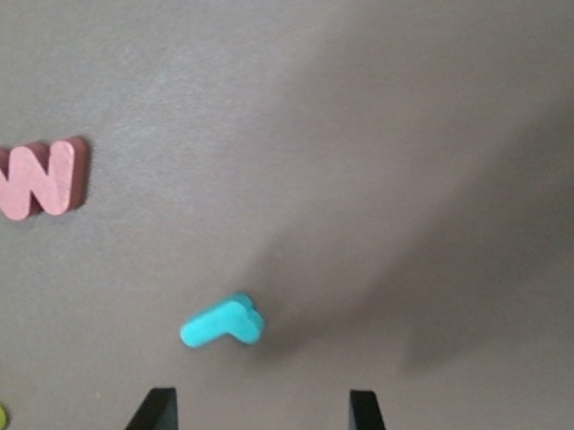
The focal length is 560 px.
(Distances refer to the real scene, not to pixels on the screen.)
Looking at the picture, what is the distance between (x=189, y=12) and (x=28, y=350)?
137 millimetres

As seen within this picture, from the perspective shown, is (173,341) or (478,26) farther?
(173,341)

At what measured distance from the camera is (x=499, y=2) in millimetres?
162

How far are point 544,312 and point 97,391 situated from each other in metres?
0.164

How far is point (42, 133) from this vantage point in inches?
7.43

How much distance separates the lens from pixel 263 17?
171mm

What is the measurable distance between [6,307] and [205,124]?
10.3 centimetres

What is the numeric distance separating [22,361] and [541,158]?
198mm

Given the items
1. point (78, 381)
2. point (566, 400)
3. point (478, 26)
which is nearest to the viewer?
point (478, 26)

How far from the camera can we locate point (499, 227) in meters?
0.178

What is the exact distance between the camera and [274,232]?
0.187m

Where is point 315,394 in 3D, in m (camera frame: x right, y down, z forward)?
(0.010, 0.065, 0.200)

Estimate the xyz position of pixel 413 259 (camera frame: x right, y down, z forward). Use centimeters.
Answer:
(4.2, 1.5, 18.4)

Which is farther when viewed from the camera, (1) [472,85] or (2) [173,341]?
(2) [173,341]

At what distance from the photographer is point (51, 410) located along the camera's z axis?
215mm

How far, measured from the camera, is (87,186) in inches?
7.54

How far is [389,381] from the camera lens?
0.641ft

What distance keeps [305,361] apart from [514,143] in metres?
0.102

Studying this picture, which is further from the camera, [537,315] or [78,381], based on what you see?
[78,381]

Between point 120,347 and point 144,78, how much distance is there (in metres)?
0.097

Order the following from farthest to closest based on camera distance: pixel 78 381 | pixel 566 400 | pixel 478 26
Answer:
pixel 78 381 > pixel 566 400 > pixel 478 26

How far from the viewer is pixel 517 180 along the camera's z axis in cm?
17.3

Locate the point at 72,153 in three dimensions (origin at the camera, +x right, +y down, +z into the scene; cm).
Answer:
(-6.9, -2.0, 18.1)
